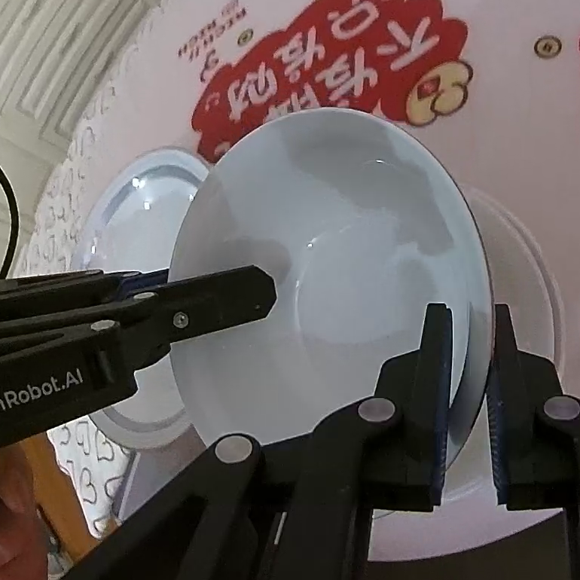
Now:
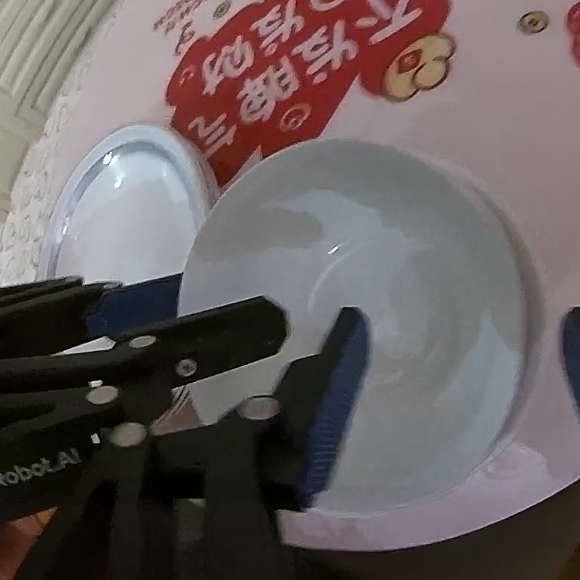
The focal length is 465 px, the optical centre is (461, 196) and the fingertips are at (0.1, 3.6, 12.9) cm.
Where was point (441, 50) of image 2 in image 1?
[459, 77]
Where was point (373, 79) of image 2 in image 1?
[395, 105]
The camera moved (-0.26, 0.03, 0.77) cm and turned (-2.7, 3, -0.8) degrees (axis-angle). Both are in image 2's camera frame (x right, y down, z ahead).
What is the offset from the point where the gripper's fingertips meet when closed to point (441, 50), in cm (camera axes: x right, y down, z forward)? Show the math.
Match in image 1: (459, 77)
Lens distortion: small
Without the rotation = (459, 77) rotated by (2.7, -3, 0.8) degrees = (436, 53)
Disparity in x = 436 - 441 = -5 px, too small to triangulate
Estimated depth ~ 25.4 cm
Right of the camera ~ -1.1 cm
Down from the camera ~ -8.3 cm
From the fingertips = (right, down, depth) - fingertips = (-1.1, -8.3, 25.4) - (0.1, 3.6, 12.9) = (-1.2, -11.9, 12.5) cm
Between the fingers? no
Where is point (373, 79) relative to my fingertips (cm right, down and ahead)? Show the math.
Match in image 1: (395, 105)
Lens distortion: small
Without the rotation = (395, 105) rotated by (2.7, -3, 0.8) degrees = (371, 80)
Disparity in x = 371 - 373 = -2 px, too small to triangulate
Estimated depth ~ 25.8 cm
Right of the camera ~ -5.0 cm
Down from the camera ~ -6.8 cm
From the fingertips = (right, down, depth) - fingertips = (-5.0, -6.8, 25.8) - (0.1, 3.6, 12.9) = (-5.1, -10.4, 12.9) cm
Between the fingers? no
